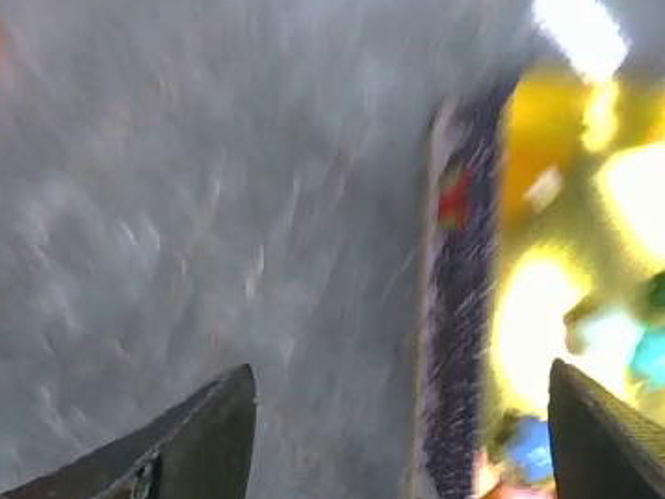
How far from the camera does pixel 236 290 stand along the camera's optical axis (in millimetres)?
236

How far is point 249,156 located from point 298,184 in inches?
0.69

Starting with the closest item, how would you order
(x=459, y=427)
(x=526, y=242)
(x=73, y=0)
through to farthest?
(x=459, y=427) → (x=73, y=0) → (x=526, y=242)

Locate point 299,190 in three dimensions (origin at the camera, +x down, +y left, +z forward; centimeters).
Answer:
(-1.9, 1.0, 24.1)

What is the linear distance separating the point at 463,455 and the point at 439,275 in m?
0.060

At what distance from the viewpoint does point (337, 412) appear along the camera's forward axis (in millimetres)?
242

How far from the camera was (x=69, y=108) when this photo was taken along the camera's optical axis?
0.745 ft

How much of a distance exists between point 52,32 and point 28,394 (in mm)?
107

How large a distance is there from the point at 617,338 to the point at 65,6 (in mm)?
210

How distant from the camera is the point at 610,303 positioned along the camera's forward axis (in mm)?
255

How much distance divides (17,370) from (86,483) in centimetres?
14.6

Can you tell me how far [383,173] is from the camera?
24.7 centimetres

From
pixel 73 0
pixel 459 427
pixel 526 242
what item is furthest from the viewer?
pixel 526 242

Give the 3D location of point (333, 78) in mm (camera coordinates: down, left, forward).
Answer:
(-56, -1, 244)

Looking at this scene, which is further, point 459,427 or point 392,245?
point 392,245

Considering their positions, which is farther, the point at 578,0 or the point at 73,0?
the point at 578,0

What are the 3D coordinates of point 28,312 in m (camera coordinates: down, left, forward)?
(0.019, 0.089, 0.223)

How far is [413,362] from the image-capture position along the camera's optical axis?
248 mm

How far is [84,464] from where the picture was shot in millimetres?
97

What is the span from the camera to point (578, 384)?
125mm

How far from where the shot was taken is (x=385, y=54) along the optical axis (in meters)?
0.248

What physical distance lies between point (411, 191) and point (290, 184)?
41 millimetres
